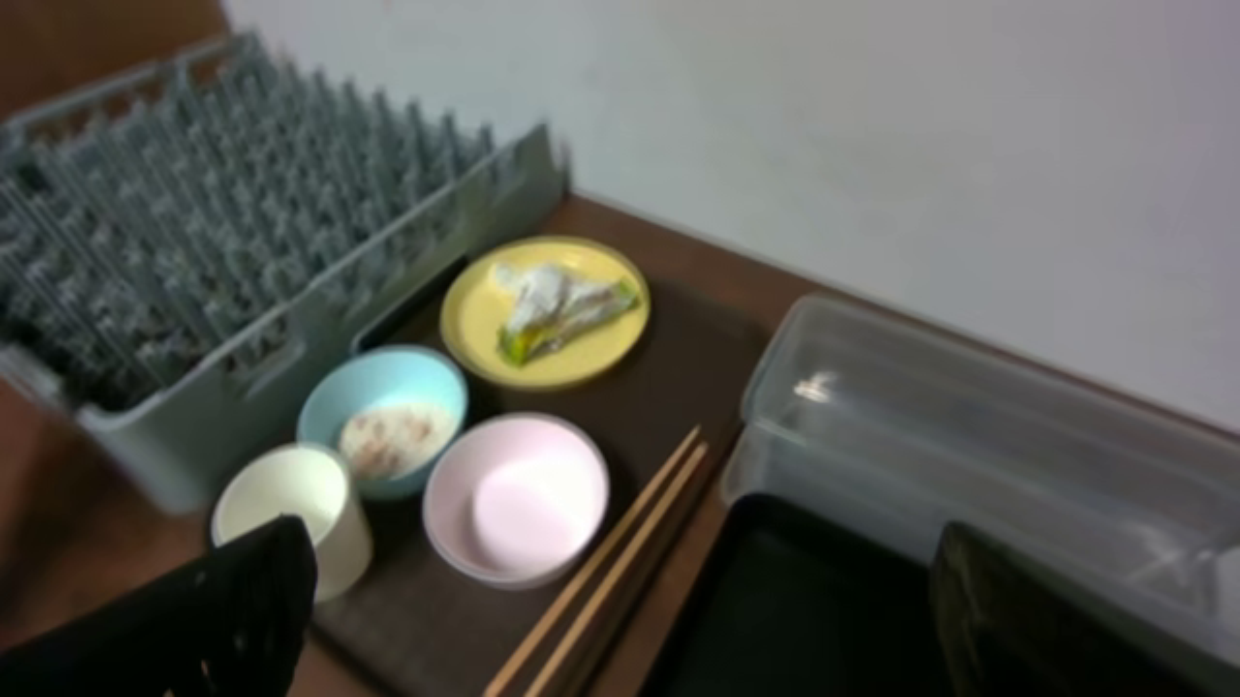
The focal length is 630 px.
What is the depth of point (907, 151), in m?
0.501
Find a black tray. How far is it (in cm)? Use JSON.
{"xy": [806, 620], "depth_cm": 40.2}
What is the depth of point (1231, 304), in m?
0.446
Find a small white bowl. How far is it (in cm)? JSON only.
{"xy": [514, 504], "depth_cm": 45.4}
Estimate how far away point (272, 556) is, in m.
0.085
